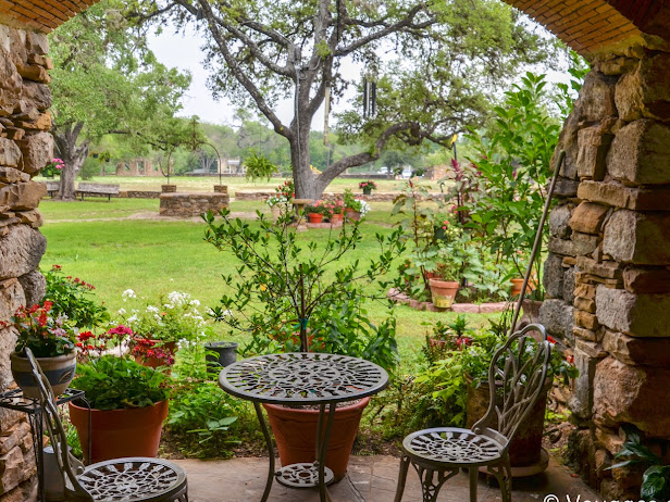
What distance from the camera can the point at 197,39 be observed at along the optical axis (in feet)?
43.9

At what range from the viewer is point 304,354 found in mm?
3060

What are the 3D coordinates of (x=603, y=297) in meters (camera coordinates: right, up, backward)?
(1.20, -0.21, -2.87)

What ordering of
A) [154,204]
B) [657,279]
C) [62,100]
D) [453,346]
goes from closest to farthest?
[657,279] < [453,346] < [62,100] < [154,204]

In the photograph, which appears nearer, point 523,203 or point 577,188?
point 577,188

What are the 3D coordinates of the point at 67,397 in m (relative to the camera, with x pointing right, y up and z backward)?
(-1.08, -0.59, -2.68)

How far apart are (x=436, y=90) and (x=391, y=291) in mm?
7026

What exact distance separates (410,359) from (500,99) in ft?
33.0

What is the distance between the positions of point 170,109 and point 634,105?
15922mm

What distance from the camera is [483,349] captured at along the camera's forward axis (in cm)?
337

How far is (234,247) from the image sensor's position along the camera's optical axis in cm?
349

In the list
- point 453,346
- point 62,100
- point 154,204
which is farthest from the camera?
point 154,204

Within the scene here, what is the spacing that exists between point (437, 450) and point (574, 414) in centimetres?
106

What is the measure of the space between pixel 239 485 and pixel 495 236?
2763 millimetres

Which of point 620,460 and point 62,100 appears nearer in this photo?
point 620,460

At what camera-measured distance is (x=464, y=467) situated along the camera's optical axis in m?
2.29

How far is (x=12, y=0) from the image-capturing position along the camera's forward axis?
8.53 feet

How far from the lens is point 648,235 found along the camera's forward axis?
2.62 meters

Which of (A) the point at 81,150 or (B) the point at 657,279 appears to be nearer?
(B) the point at 657,279

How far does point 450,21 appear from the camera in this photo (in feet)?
38.2

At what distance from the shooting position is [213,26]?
39.9 feet

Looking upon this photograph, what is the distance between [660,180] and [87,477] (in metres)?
2.46

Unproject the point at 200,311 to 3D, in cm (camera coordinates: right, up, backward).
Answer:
(-130, -58, -632)
